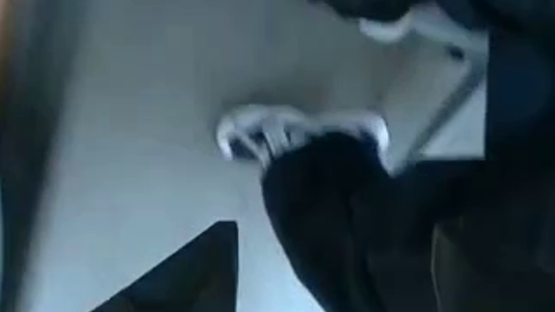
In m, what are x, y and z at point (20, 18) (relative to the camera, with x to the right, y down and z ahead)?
(-0.072, -0.039, 0.157)

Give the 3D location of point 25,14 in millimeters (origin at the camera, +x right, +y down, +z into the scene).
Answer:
(-71, -40, 157)

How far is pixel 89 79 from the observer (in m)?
0.166

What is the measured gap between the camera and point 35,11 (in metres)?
0.157

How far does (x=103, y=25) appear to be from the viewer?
0.165 meters

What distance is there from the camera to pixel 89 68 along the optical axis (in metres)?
0.166

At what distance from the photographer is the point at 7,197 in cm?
16.3

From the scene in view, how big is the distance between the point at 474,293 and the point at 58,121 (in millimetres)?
124

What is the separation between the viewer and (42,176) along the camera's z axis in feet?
0.538

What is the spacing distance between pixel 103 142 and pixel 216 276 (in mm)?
102

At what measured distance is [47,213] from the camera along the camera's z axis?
0.168 m

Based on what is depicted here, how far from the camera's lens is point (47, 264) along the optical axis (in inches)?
6.74

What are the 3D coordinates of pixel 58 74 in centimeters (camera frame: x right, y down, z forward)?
(-6.2, -2.3, 16.0)

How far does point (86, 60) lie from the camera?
0.541ft
